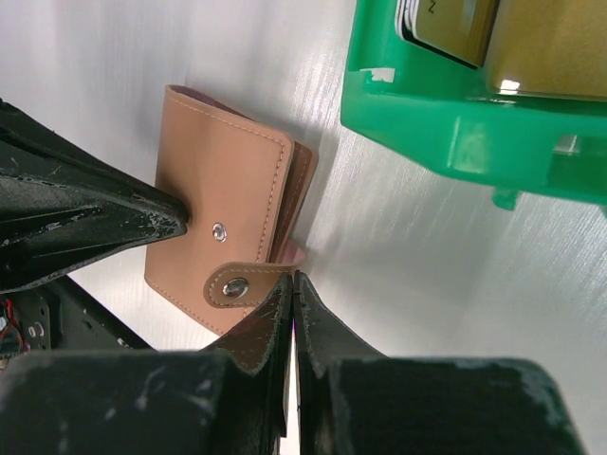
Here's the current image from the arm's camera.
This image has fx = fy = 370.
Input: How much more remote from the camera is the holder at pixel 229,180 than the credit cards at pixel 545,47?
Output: approximately 0.064 m
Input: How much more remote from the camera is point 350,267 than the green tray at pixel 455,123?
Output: approximately 0.102 m
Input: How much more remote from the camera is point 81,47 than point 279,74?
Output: approximately 0.064 m
